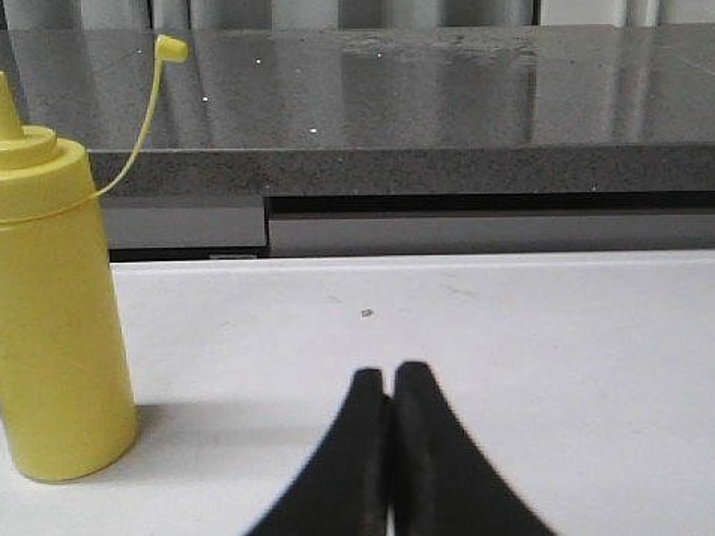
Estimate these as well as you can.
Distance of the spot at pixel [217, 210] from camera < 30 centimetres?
No

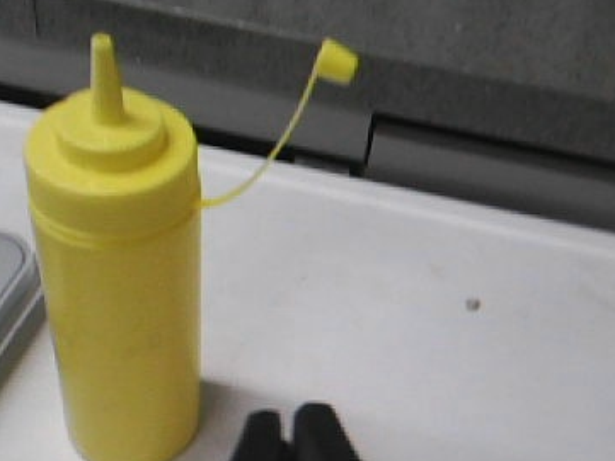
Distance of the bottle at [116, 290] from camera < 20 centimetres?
No

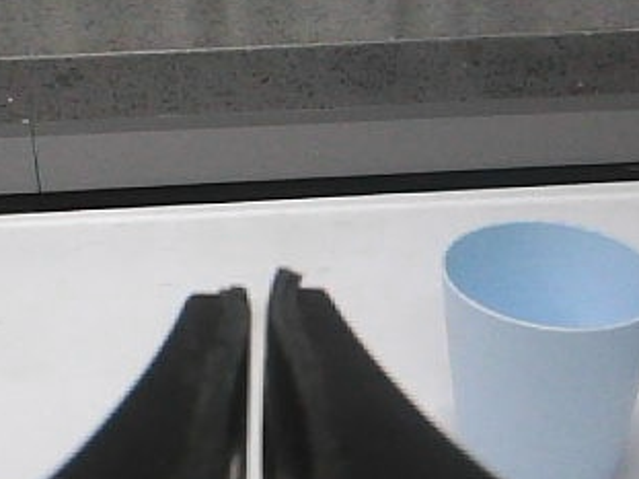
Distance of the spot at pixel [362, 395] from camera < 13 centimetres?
Yes

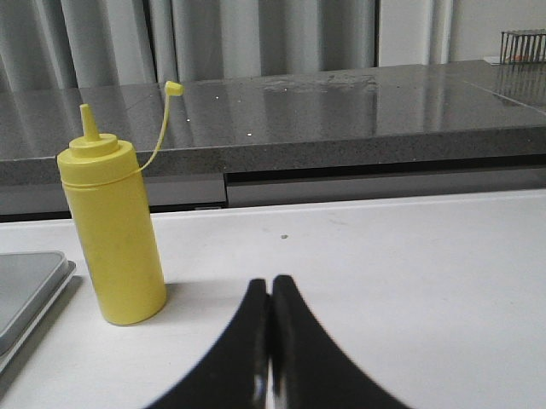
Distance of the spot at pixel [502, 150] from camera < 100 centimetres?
Yes

